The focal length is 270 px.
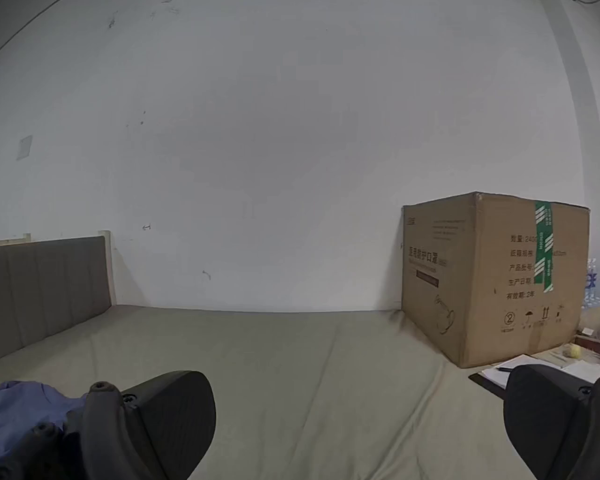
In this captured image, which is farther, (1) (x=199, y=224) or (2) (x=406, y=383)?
(1) (x=199, y=224)

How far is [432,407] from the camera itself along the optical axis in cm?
44.9

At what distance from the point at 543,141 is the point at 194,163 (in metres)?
1.983

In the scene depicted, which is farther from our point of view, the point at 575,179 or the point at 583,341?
the point at 575,179

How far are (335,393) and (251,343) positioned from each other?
387mm

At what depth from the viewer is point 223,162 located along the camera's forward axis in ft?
3.957

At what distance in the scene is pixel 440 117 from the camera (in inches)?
44.34

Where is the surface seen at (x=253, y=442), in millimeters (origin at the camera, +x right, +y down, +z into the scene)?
(-105, 364, 396)

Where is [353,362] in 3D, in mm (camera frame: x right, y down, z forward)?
(142, 351, 699)

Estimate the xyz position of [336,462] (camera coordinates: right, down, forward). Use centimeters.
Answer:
(4.0, 36.8, 34.0)

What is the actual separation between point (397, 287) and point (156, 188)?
4.204 ft

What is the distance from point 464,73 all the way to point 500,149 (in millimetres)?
478

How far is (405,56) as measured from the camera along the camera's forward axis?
1.113 meters

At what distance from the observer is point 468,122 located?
43.83 inches

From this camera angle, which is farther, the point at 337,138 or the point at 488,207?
the point at 337,138

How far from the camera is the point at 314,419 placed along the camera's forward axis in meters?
0.462

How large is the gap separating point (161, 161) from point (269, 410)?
121.6 cm

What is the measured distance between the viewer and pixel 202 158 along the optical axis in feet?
3.967

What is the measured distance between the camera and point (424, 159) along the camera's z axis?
1151mm

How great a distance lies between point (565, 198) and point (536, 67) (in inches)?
36.46

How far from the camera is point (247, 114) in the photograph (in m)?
1.188
